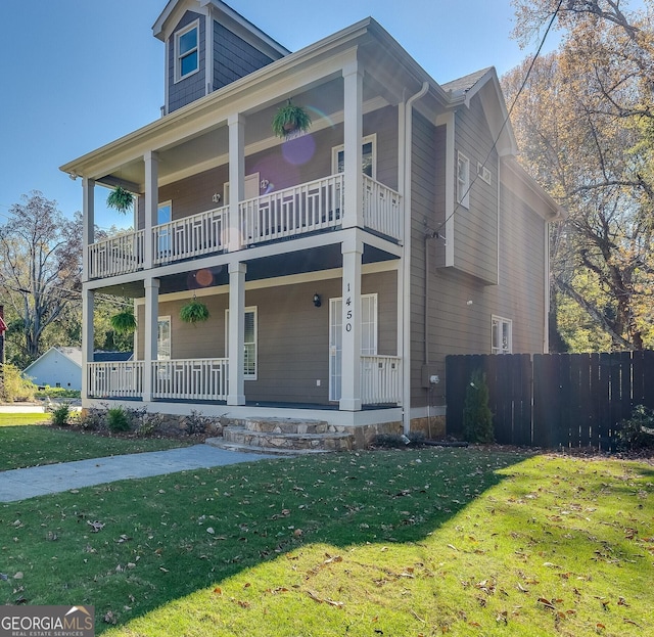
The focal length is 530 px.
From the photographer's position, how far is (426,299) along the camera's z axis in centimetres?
1055

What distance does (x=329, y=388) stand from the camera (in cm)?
1164

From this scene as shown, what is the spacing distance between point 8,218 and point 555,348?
3459 cm

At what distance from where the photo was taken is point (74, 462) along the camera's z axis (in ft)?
24.3

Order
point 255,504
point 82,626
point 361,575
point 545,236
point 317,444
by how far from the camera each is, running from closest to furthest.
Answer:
point 82,626 → point 361,575 → point 255,504 → point 317,444 → point 545,236

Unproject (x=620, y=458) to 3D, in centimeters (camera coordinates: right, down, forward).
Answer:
(449, 214, 810)

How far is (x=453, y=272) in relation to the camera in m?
11.4

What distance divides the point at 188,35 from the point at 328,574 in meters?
13.8

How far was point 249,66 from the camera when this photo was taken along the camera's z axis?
1363cm

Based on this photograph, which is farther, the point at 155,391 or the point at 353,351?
the point at 155,391

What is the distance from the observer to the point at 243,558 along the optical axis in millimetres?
3684

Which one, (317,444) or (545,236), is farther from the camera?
(545,236)

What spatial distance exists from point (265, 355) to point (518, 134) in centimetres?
1777

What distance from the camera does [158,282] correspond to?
12336 millimetres

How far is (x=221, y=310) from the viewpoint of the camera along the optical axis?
13984mm

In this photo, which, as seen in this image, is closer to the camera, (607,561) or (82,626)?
(82,626)

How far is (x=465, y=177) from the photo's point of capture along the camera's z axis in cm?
1168

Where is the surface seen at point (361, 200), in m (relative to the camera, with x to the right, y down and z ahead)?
(0.57, -1.95, 8.82)

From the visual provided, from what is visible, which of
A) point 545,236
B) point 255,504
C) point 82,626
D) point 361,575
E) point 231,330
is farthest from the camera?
point 545,236

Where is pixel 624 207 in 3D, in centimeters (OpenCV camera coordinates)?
(1340, -501, 2388)

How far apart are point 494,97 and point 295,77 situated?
5.79 meters

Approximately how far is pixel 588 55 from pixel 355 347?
1396 centimetres

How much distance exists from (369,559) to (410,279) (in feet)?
22.7
